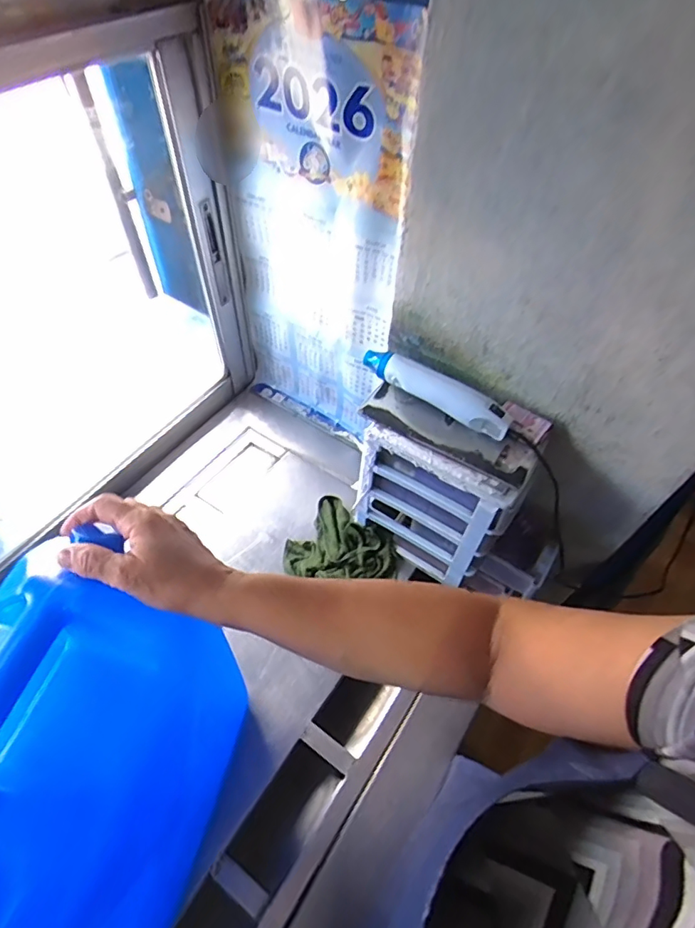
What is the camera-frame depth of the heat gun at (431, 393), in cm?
69.6
